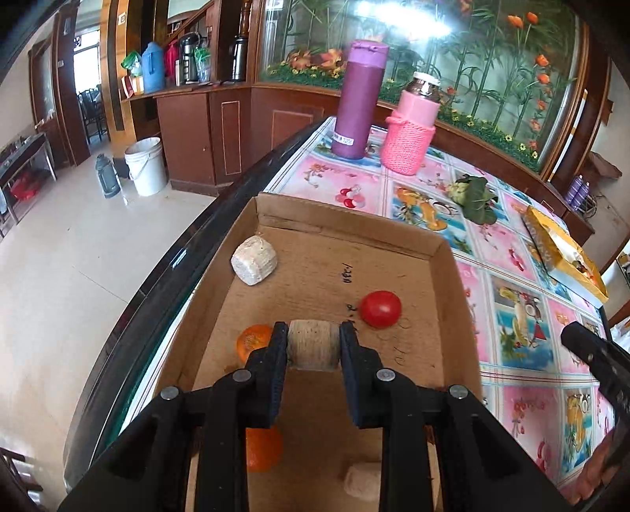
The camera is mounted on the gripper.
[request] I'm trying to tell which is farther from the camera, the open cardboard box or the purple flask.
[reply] That would be the purple flask.
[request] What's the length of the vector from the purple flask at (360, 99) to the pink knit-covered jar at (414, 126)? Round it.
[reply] 10 cm
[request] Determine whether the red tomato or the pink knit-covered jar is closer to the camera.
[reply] The red tomato, it seems.
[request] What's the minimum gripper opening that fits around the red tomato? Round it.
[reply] About 3 cm across.
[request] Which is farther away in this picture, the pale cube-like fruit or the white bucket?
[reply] The white bucket is deeper.
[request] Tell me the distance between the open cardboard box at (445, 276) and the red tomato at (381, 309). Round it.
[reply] Around 9 cm, point to point.
